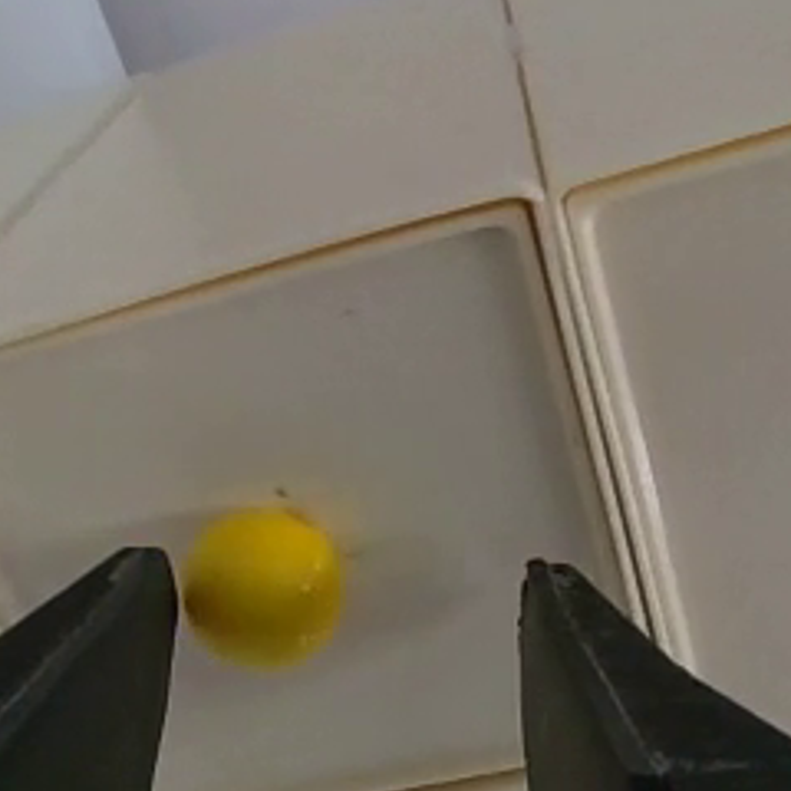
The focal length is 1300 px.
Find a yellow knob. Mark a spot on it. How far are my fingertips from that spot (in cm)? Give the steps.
Where the fingertips would meet: pixel (332, 585), depth ≈ 14.9 cm
Yellow knob: pixel (265, 568), depth ≈ 15.1 cm
Ahead = object depth - fingertip depth = 15.1 - 14.9 = 0.2 cm
Right of the fingertips ≈ -0.8 cm
Down from the fingertips ≈ -0.2 cm
Total distance = √(ahead² + right² + down²) = √(0.2² + (-0.8)² + (-0.2)²) = 0.8 cm
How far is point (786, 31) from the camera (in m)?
0.160
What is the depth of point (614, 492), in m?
0.150
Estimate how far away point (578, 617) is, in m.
0.119
